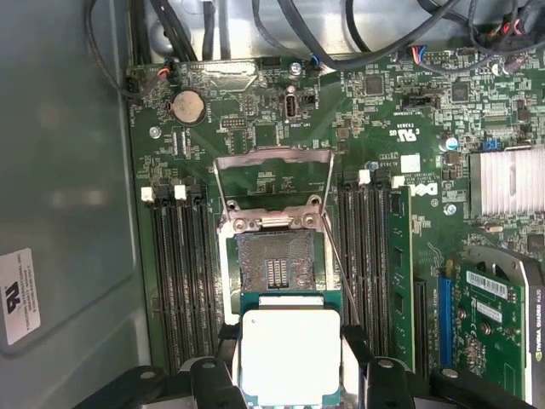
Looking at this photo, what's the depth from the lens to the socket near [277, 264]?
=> about 226 mm
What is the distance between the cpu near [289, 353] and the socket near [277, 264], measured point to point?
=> about 88 mm
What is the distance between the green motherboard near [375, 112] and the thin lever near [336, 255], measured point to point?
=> about 100 mm
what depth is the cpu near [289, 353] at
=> about 141 mm
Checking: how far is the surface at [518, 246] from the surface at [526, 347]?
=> about 94 mm
